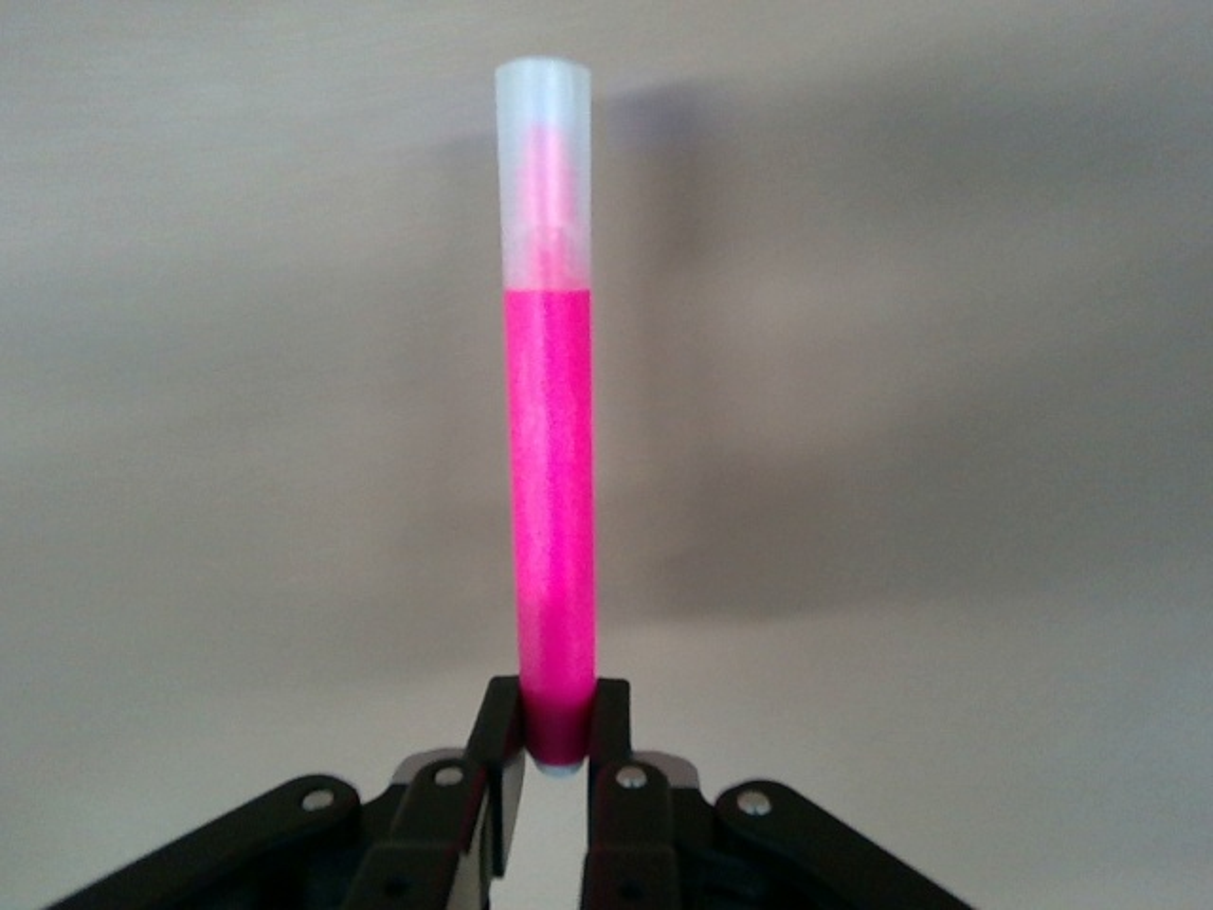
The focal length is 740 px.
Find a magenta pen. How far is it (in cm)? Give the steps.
Pixel: (550, 476)
Opposite edges: (542, 59), (551, 766)
Size in pixels = √((551 - 542)² + (766 - 59)²) = 707 px
Real size ≈ 13.0 cm
Distance from the camera = focal length × real size / size in pixels = 740 × 13.0 / 707 = 13.6 cm
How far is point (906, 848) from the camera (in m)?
0.25
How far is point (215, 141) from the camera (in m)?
0.16
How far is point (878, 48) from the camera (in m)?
0.15
